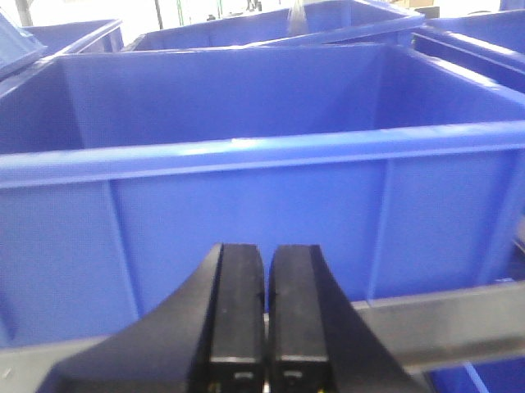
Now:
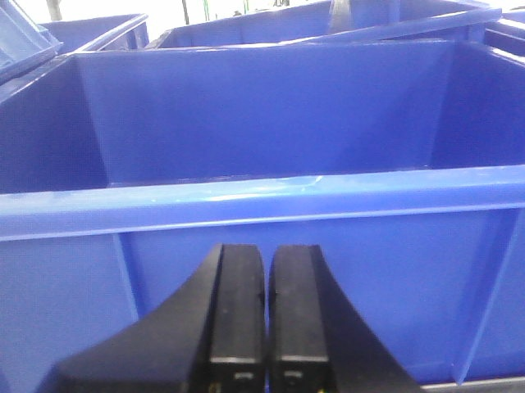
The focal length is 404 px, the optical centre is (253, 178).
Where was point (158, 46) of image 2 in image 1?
[133, 49]
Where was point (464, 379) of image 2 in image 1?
[372, 298]
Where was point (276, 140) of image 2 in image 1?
[239, 130]
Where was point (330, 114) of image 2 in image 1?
[285, 106]
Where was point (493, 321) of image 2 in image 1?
[391, 250]
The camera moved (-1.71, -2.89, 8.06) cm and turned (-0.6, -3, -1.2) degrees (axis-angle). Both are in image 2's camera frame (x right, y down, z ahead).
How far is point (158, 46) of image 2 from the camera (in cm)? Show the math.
In image 1: (133, 49)
Lens distortion: small
Corrected for the turn = (133, 49) rotated by (0.6, 3, 1.2) degrees = (158, 44)
Disparity in y = 44 - 46 = -2 px, too small to triangulate
Estimated depth: about 66.4 cm
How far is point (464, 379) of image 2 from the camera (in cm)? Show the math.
In image 1: (372, 298)
Lens distortion: small
Corrected for the turn = (372, 298) rotated by (0.6, 3, 1.2) degrees = (392, 298)
Disparity in y = 298 - 379 = -81 px
Pixels from centre = 298 - 178 = 120 px
Depth = (focal length * move down - pixels from centre * move ahead) / disparity = (404 * (-2.89) - 120 * 8.06) / (-81) = (-1167.56 - 967.2) / (-81) = -2134.76 / (-81) = 26.4 cm
